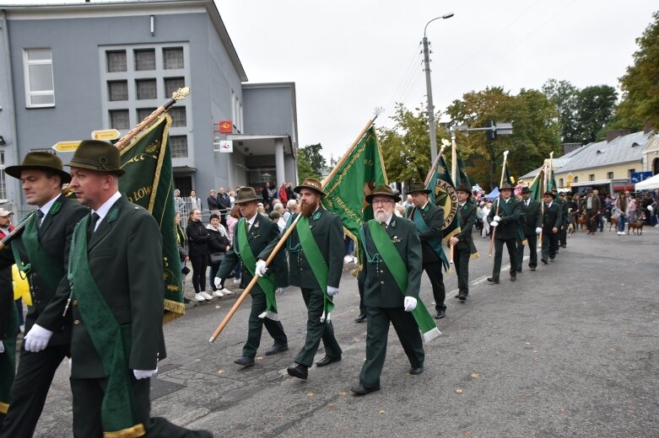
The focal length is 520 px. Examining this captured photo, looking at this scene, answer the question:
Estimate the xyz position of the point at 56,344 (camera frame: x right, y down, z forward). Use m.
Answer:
(-1.75, 0.80, 3.33)

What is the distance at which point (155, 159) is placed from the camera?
4648 millimetres

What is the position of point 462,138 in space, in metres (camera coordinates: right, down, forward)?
(8.47, -5.12, 32.97)

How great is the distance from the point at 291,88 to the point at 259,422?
127 feet

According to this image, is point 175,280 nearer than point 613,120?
Yes

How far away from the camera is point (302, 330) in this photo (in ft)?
25.2

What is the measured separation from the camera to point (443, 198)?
10.4 m

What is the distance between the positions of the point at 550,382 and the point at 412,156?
25.8 metres

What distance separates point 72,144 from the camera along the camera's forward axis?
4770 mm

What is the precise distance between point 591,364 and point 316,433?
316 cm

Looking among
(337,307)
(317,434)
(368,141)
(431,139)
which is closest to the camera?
(317,434)

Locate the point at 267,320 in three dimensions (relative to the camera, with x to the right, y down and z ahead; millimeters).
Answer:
(-763, 1242, 6340)

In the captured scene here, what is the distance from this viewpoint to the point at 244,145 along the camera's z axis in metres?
29.4

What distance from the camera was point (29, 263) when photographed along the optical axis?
3740 mm

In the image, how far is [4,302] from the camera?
13.6ft

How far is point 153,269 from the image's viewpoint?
293cm

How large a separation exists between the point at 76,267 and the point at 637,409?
14.3ft

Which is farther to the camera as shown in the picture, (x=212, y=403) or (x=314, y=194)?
(x=314, y=194)

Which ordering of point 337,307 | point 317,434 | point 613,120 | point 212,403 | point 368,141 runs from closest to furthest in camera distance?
point 317,434
point 212,403
point 368,141
point 337,307
point 613,120

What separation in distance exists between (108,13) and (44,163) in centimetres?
2357

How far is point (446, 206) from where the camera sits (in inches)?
405

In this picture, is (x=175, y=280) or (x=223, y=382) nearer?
(x=175, y=280)

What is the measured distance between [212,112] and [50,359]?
74.1 feet
